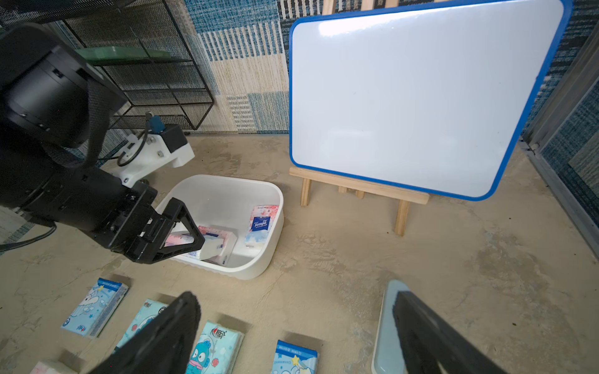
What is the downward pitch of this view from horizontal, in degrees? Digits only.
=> 46
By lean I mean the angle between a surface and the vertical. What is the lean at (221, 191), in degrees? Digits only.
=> 11
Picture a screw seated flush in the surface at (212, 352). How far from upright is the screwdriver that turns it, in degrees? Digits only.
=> 4
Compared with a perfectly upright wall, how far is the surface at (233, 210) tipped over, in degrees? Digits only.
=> 89
